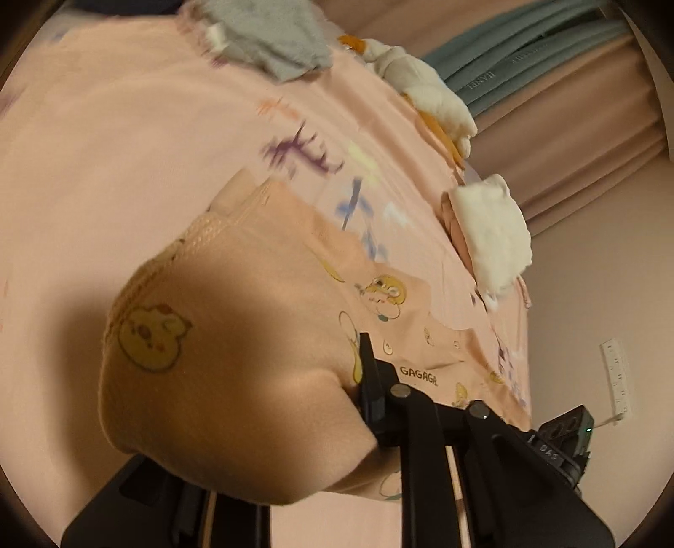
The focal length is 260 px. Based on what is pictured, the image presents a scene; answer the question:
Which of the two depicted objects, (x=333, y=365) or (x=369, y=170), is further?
(x=369, y=170)

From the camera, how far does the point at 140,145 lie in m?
0.128

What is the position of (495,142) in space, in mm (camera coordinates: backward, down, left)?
(-1033, -695, -816)

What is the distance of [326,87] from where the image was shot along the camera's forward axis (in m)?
0.412

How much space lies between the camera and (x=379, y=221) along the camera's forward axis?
1.068 feet

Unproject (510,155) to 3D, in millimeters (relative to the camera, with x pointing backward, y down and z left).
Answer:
(-1056, -650, -930)

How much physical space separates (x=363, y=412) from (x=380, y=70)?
971mm

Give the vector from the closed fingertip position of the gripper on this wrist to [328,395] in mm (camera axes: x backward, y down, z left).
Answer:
(62, -1, 3)

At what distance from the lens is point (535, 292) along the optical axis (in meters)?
1.207

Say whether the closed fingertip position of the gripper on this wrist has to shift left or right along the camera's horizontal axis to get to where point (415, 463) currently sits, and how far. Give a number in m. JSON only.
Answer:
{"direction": "right", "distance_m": 0.018}

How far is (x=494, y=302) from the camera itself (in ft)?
1.742

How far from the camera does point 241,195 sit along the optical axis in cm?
17.9

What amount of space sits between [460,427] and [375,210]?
11.77 inches

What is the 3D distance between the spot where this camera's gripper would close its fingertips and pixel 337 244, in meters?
0.108

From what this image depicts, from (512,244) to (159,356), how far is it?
0.653 m

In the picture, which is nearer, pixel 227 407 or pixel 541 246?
pixel 227 407

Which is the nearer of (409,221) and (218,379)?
(218,379)

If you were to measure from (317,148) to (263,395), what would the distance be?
0.306m

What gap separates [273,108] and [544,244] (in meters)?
1.775

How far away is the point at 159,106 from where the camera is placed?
0.148 metres

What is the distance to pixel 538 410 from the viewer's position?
81.1cm

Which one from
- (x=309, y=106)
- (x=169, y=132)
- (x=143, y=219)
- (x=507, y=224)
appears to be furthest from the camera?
(x=507, y=224)

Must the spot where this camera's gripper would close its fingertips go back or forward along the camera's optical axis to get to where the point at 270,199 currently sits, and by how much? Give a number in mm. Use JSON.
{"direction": "forward", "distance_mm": 57}

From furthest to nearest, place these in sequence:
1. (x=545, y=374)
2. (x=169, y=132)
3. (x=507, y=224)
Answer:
(x=545, y=374) → (x=507, y=224) → (x=169, y=132)

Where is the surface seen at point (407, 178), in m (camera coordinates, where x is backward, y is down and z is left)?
(-0.496, -0.201, -0.144)

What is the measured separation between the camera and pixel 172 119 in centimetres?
15.5

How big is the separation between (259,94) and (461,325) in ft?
1.487
